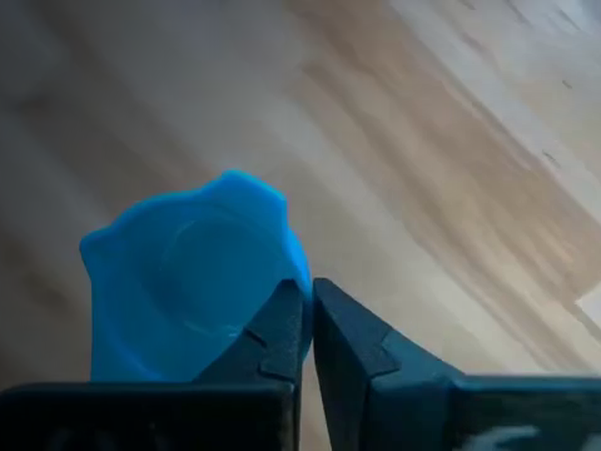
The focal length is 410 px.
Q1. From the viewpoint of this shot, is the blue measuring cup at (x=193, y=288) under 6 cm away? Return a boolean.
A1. False

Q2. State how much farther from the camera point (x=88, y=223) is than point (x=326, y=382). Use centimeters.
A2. About 10.9 cm.

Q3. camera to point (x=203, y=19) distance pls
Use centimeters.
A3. About 18.7 cm.

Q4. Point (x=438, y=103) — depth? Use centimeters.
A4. About 19.2 cm.

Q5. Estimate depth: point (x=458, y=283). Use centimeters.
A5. About 20.0 cm.

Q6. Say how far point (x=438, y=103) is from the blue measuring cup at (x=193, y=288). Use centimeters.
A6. About 14.1 cm.

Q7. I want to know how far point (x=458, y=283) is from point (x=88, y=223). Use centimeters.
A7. About 18.3 cm.

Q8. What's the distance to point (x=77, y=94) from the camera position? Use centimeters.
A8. About 18.8 cm.

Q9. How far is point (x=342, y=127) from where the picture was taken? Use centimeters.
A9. About 19.2 cm.

